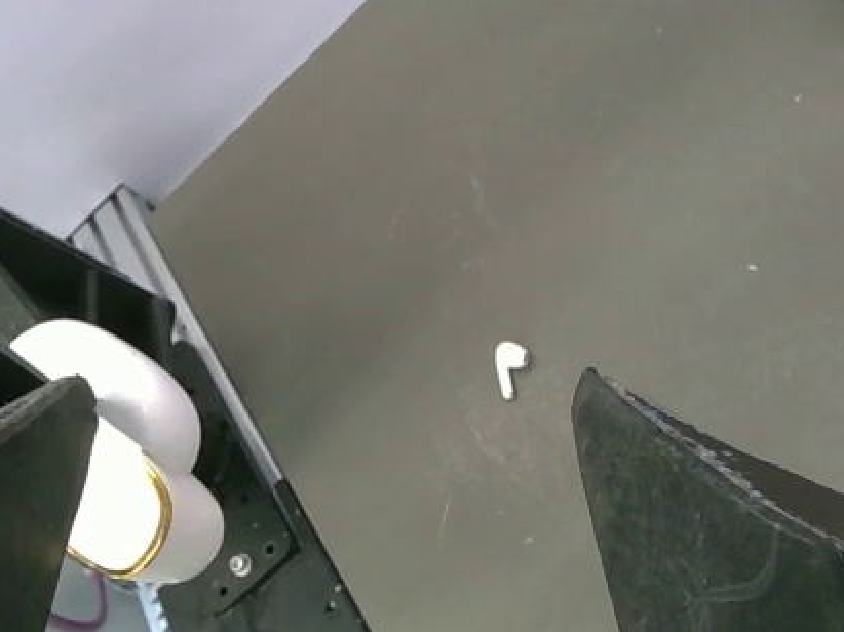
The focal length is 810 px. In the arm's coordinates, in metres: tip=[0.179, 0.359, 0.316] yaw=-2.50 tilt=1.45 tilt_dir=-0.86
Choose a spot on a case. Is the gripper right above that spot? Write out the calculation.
Case: pixel (120, 479)
Spot straight below the gripper: (662, 626)
Gap right in the picture: about -0.046 m
Gap up in the picture: about -0.011 m (measured parallel to the ground, though from here the point appears above the landing spot)
Picture right, in the arm's axes = (cos(yaw), sin(yaw)) = (cos(-2.50), sin(-2.50)) = (-0.801, -0.598)
Picture up, in the arm's axes = (-sin(yaw), cos(yaw)) = (0.598, -0.801)
Move = gap right * picture right + gap up * picture up = -0.046 * (-0.801, -0.598) + (-0.011) * (0.598, -0.801) = (0.030, 0.036) m
Goal = tip + move = (0.179, 0.359) + (0.030, 0.036) = (0.209, 0.395) m
Length of the move = sqrt(0.030^2 + 0.036^2) = 0.047 m
Lined up (within 0.02 m)? 0.047 >= 0.02, so no
